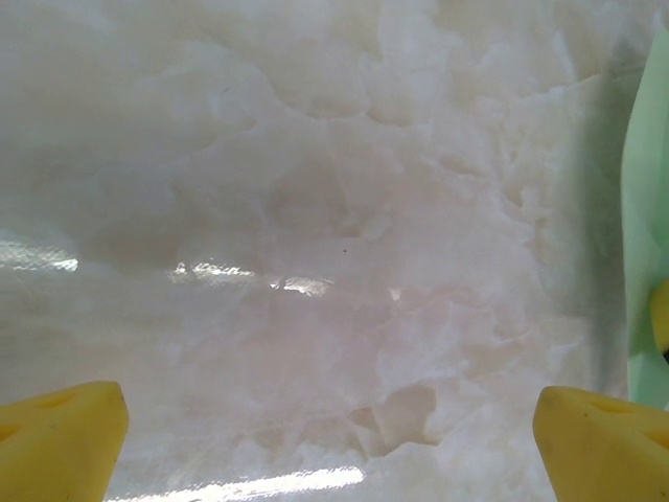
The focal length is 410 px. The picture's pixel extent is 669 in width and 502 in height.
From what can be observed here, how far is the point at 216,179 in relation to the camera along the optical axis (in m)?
0.127

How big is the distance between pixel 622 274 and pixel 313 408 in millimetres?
188

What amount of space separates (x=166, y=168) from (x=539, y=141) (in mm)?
164

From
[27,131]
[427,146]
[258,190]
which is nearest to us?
[27,131]

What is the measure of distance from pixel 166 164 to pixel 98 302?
1.73 inches

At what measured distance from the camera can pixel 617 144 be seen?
215 mm

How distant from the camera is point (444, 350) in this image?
170 mm

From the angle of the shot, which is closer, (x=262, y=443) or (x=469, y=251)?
(x=262, y=443)

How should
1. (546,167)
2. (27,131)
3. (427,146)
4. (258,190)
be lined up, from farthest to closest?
(546,167), (427,146), (258,190), (27,131)

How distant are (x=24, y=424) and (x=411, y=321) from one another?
0.410 ft

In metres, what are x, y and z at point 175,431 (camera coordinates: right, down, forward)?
(-0.047, 0.054, 0.126)

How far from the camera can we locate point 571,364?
206 mm

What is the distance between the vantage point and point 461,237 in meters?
0.171

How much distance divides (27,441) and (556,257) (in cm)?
20.9

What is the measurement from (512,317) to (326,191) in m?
0.107

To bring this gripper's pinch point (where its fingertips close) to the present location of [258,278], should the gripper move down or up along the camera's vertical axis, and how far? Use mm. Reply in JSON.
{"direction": "up", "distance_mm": 26}

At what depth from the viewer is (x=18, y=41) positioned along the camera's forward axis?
0.104 metres

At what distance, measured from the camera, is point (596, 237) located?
0.211 metres

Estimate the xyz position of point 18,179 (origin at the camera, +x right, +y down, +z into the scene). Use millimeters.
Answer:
(-80, -20, 106)

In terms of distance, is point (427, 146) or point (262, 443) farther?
point (427, 146)

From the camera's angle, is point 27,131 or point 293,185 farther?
point 293,185

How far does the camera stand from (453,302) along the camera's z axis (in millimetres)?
171

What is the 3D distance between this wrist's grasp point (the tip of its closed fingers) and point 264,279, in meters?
0.054

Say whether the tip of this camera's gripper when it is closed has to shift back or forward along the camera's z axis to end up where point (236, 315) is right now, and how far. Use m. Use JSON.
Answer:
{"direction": "forward", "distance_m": 0.038}

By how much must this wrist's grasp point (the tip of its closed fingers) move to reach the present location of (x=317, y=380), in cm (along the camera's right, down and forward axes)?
(-0.5, 1.0, 5.2)

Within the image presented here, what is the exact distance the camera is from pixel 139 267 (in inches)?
4.69

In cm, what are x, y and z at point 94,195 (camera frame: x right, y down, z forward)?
(-6.5, -1.7, 11.3)
